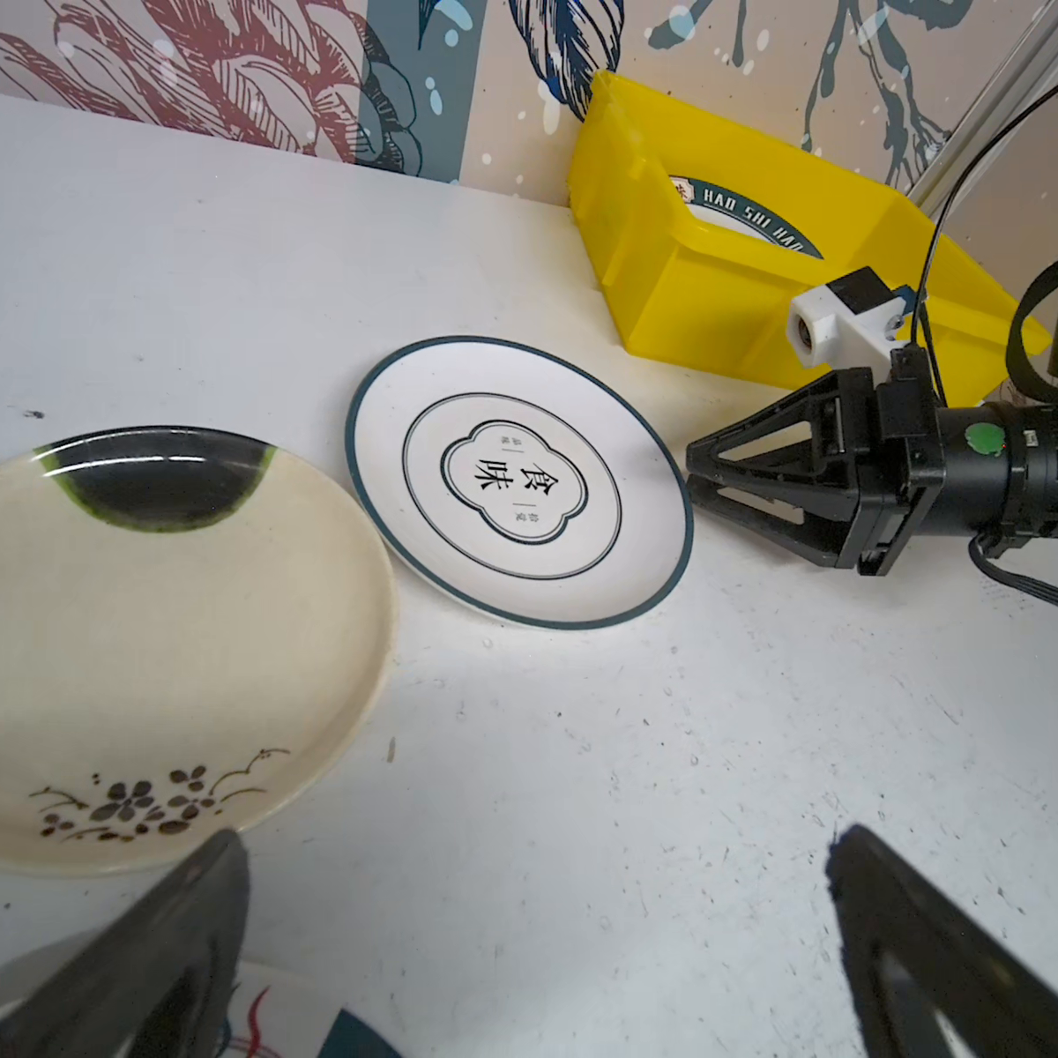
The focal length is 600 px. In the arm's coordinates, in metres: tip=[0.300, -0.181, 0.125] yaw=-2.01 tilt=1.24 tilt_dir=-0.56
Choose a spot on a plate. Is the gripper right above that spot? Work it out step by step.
Plate: at (120, 633)
Where the gripper would land: (396, 976)
Gap right in the image ≈ -0.108 m
Gap up in the image ≈ 0.086 m
Image right, in the arm's axes = (cos(yaw), sin(yaw)) = (cos(-2.01), sin(-2.01)) = (-0.425, -0.905)
Image up, in the arm's axes = (-sin(yaw), cos(yaw)) = (0.905, -0.425)
Move = gap right · image right + gap up · image up = -0.108 · (-0.425, -0.905) + 0.086 · (0.905, -0.425) = (0.124, 0.061) m
Goal = tip + move = (0.300, -0.181) + (0.124, 0.061) = (0.424, -0.120) m
Distance to move = √(0.124² + 0.061²) = 0.138 m
Lined up (within 0.02 m)? 0.138 ≥ 0.02, so no
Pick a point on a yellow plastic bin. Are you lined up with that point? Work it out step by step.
Yellow plastic bin: at (702, 284)
Where the gripper would land: (396, 976)
Gap right in the image ≈ 0.134 m
Gap up in the image ≈ 0.340 m
Image right, in the arm's axes = (cos(yaw), sin(yaw)) = (cos(-2.01), sin(-2.01)) = (-0.425, -0.905)
Image up, in the arm's axes = (-sin(yaw), cos(yaw)) = (0.905, -0.425)
Move = gap right · image right + gap up · image up = 0.134 · (-0.425, -0.905) + 0.340 · (0.905, -0.425) = (0.251, -0.266) m
Goal = tip + move = (0.300, -0.181) + (0.251, -0.266) = (0.551, -0.447) m
Distance to move = √(0.251² + (-0.266)²) = 0.366 m
Lined up (within 0.02 m)? 0.366 ≥ 0.02, so no
